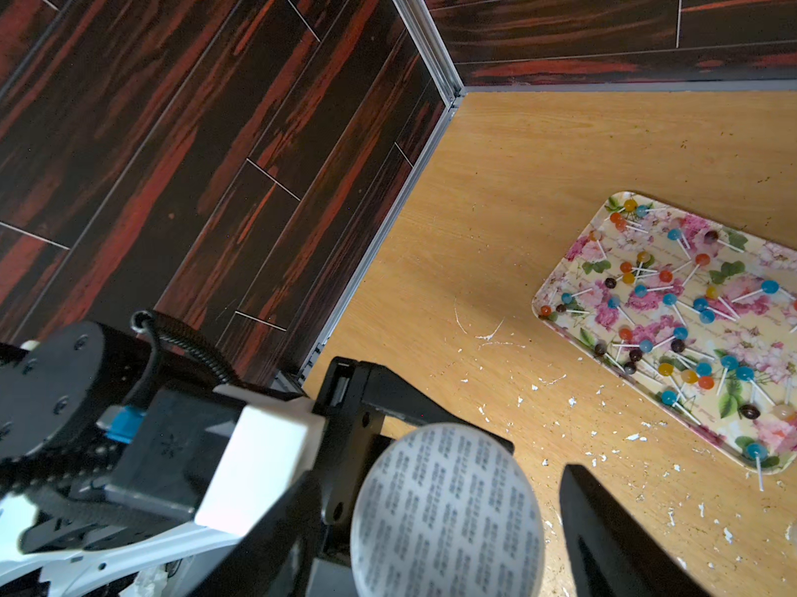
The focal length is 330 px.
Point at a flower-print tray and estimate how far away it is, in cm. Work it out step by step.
Location: (785, 355)
Edges: (655, 402), (768, 240)
Size in the image = sqrt((768 - 655)^2 + (402 - 240)^2) = 198 px
Actual size: about 21.5 cm
Depth = focal length * actual size / size in the image = 330 * 21.5 / 198 = 35.8 cm
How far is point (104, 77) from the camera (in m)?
0.41
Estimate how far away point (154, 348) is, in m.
0.13
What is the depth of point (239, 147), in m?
0.54
